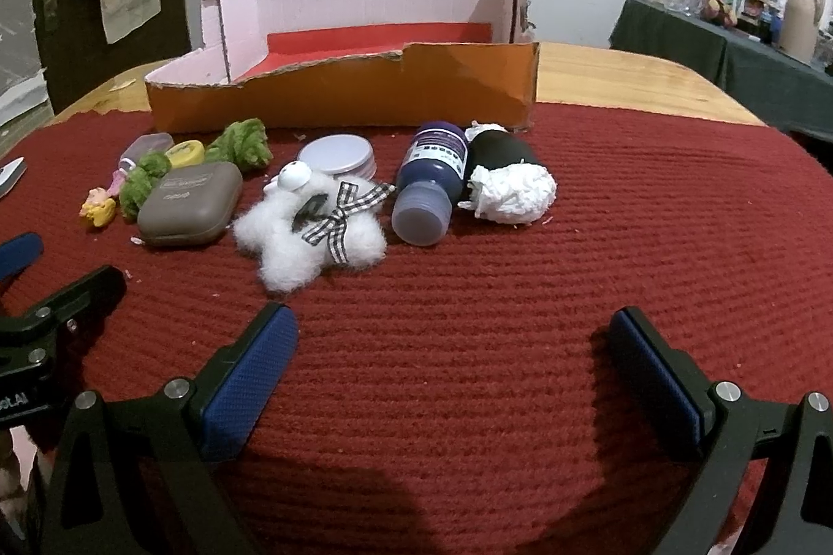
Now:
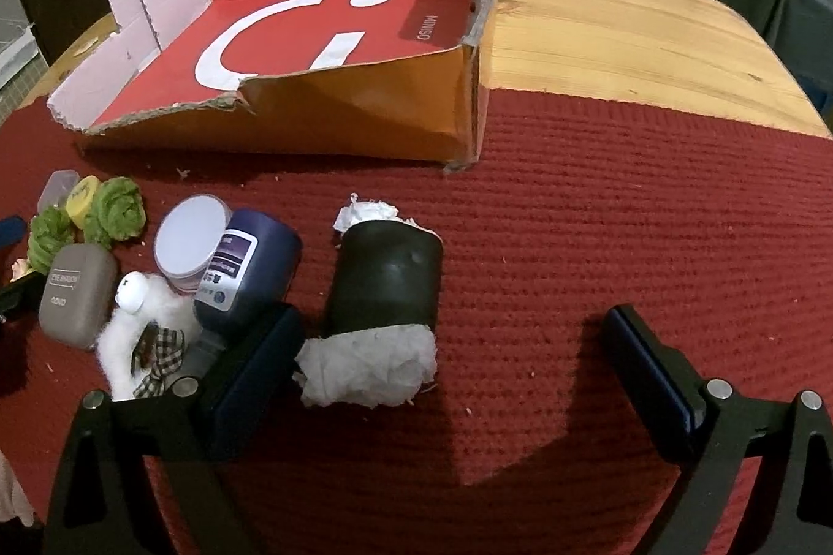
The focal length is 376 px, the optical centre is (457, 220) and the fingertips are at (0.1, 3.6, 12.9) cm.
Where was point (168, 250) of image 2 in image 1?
[315, 160]
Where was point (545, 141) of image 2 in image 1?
[564, 122]
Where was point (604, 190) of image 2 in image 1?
[610, 140]
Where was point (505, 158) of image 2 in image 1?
[544, 128]
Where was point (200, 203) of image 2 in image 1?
[339, 138]
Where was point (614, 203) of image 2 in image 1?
[617, 145]
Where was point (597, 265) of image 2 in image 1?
[618, 168]
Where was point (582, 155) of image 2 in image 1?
[590, 128]
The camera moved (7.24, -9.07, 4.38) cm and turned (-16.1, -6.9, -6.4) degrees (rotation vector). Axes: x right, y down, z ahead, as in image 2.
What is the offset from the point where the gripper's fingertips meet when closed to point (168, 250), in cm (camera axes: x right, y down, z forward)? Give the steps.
Match in image 1: (315, 160)
Lens distortion: significant, but it mostly cancels in the depth
With the camera's turn undone = (315, 160) rotated by (16.1, 6.9, 6.4) degrees = (368, 34)
Shift in y = 34 - 250 = -216 px
Pixels from centre = 34 - 220 = -186 px
Depth = (focal length * move down - pixels from centre * move ahead) / shift = (376 * (-9.07) - (-186) * 4.38) / (-216) = (-3410.32 - (-814.68)) / (-216) = -2595.64 / (-216) = 12.0 cm
Right of the camera ≈ -11.9 cm
Down from the camera ≈ 1.2 cm
From the fingertips = (right, down, depth) - fingertips = (-11.9, 1.2, 12.0) - (0.1, 3.6, 12.9) = (-12.0, -2.4, -0.9) cm
Between the fingers? no
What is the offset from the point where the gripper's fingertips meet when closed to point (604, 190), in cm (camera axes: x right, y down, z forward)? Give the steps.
Match in image 1: (610, 140)
Lens distortion: small
With the camera's turn undone = (610, 140) rotated by (16.1, 6.9, 6.4) degrees = (702, 34)
Shift in y = 34 - 190 = -156 px
Pixels from centre = 34 - 220 = -186 px
Depth = (focal length * move down - pixels from centre * move ahead) / shift = (376 * (-9.07) - (-186) * 4.38) / (-156) = (-3410.32 - (-814.68)) / (-156) = -2595.64 / (-156) = 16.6 cm
Right of the camera ≈ 6.9 cm
Down from the camera ≈ -1.4 cm
From the fingertips = (right, down, depth) - fingertips = (6.9, -1.4, 16.6) - (0.1, 3.6, 12.9) = (6.8, -5.0, 3.7) cm
Between the fingers? no
